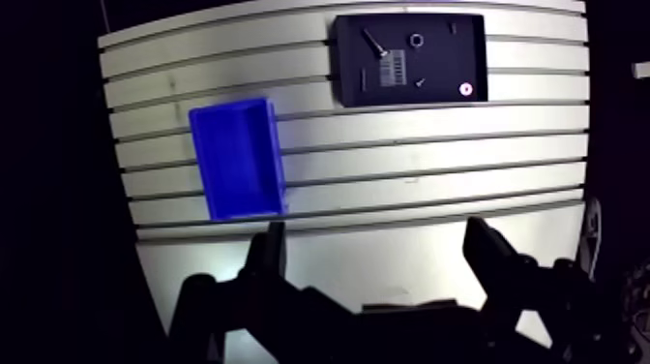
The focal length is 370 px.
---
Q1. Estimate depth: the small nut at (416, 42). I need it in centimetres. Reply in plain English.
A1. About 48 cm.

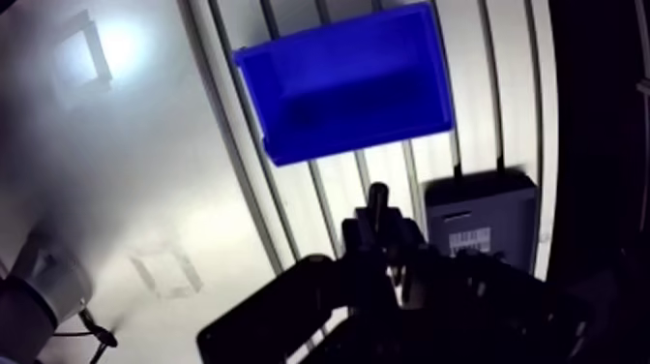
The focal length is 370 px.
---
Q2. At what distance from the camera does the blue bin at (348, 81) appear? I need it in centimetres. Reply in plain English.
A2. Maybe 34 cm.

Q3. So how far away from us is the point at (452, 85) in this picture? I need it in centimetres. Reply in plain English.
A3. Somewhere near 33 cm.

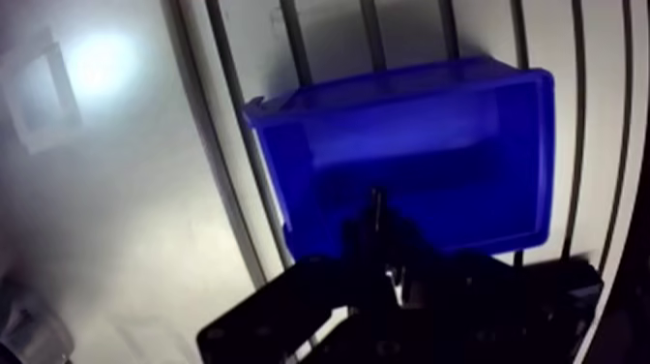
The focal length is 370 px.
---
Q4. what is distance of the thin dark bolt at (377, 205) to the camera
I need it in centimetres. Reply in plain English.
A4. Maybe 18 cm.

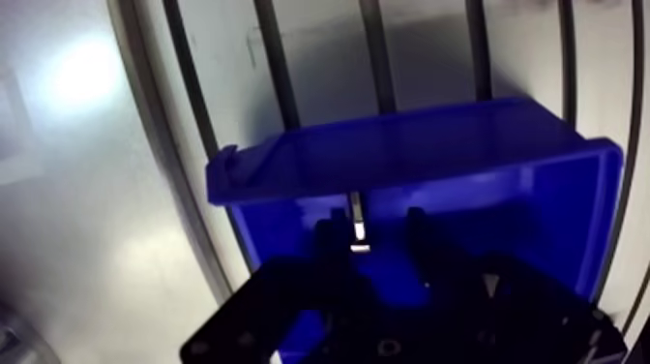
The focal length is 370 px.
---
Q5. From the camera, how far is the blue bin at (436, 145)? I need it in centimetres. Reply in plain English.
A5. It's roughly 13 cm from the lens.

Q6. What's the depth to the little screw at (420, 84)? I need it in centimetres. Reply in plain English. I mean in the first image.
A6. I'd say 49 cm.

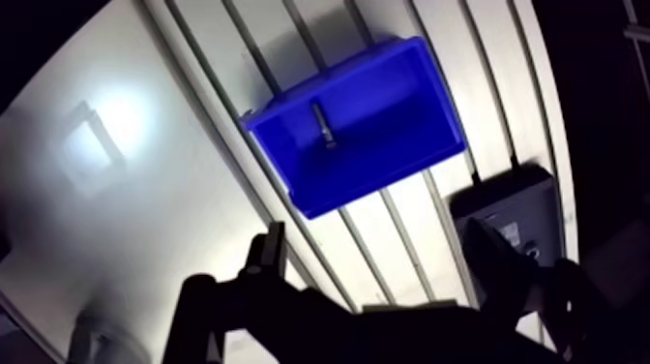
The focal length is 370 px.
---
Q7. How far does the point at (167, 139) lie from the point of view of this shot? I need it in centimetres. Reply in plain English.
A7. The point at (167, 139) sits about 37 cm away.

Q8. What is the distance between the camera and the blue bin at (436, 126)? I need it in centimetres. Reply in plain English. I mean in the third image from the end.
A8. The camera is 24 cm from the blue bin at (436, 126).

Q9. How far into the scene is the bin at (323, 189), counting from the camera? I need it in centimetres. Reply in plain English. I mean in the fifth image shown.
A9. That's 34 cm.

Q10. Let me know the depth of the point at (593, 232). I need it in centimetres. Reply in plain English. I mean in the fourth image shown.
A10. Somewhere near 11 cm.

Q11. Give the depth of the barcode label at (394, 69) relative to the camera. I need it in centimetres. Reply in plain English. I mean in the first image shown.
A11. The depth is 49 cm.

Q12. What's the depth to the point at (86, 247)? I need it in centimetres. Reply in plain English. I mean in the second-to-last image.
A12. The point at (86, 247) sits about 25 cm away.

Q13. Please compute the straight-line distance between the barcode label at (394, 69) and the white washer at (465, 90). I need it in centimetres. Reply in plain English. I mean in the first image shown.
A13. About 11 cm, straight-line.

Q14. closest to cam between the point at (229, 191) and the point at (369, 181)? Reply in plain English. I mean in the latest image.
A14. The nearer one is the point at (369, 181).

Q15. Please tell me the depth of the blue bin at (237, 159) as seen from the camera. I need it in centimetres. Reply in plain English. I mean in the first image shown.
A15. Maybe 54 cm.

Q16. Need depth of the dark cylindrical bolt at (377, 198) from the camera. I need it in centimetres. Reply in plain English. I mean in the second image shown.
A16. 17 cm.

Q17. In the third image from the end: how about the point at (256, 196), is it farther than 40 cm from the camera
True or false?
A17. False.

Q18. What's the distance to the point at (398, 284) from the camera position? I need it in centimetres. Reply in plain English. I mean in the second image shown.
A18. Maybe 15 cm.

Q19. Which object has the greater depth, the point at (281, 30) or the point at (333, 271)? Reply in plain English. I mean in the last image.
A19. The point at (333, 271) is further.

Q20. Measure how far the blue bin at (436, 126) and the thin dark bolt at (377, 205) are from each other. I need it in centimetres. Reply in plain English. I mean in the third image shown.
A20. I get 9 cm.

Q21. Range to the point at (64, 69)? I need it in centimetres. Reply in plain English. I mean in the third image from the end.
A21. About 24 cm.

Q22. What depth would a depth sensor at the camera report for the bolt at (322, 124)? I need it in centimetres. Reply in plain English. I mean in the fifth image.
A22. Its depth is about 35 cm.

